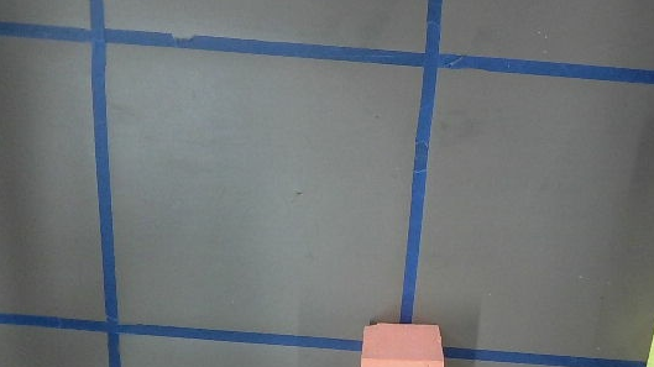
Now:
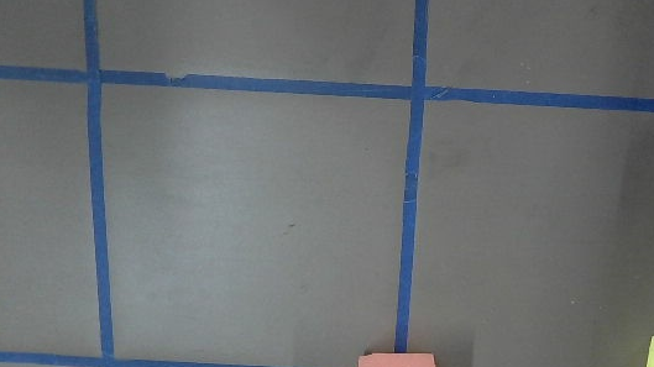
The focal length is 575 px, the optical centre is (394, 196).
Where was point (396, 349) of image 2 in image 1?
[401, 319]
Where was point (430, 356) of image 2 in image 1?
[435, 328]
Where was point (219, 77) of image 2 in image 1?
[227, 39]
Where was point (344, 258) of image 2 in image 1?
[351, 228]
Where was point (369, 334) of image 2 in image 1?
[374, 304]
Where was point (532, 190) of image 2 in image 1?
[544, 163]
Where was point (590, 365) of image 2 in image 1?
[595, 340]
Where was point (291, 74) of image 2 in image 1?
[301, 38]
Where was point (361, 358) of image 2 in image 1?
[366, 328]
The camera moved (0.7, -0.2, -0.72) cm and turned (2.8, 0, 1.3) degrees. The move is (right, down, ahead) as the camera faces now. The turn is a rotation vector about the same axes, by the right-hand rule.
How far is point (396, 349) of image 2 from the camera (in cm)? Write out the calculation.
Same point in image 1: (401, 319)
Lens distortion: small
Corrected for the turn = (401, 319) rotated by (-2.8, 0, -1.3) degrees = (404, 349)
Shift in x = 404 - 396 = 8 px, too small to triangulate
Depth ≈ 48.2 cm
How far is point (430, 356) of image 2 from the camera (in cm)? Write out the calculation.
Same point in image 1: (435, 328)
Lens distortion: small
Corrected for the turn = (435, 328) rotated by (-2.8, 0, -1.3) degrees = (439, 357)
Shift in x = 439 - 430 = 9 px, too small to triangulate
Depth ≈ 47.5 cm
